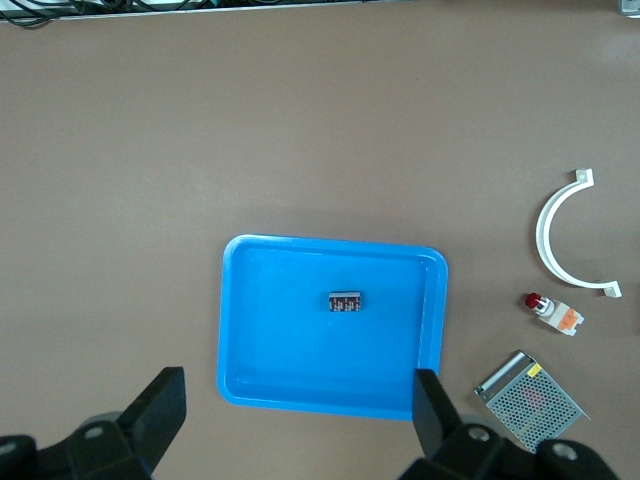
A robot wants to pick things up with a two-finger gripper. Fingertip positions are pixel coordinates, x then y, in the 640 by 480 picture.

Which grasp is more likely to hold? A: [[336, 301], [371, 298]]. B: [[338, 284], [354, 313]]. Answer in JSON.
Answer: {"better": "B", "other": "finger_hits_object"}

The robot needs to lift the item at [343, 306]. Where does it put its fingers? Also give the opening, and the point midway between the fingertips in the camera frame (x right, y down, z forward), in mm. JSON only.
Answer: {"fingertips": [[343, 284], [344, 315]], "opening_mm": 47, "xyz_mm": [33, 86, 598]}

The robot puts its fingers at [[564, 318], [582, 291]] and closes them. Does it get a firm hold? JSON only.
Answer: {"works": false, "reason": "finger_hits_object"}

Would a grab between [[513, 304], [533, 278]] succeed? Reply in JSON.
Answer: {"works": false, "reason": "misses"}

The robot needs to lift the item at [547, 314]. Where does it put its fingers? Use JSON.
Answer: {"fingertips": [[539, 326], [560, 295]]}

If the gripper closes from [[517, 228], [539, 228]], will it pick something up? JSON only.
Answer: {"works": false, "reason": "finger_hits_object"}

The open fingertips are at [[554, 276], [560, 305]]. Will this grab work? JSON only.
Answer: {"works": false, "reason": "finger_hits_object"}

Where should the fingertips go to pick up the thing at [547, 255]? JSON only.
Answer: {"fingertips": [[529, 252], [551, 246]]}

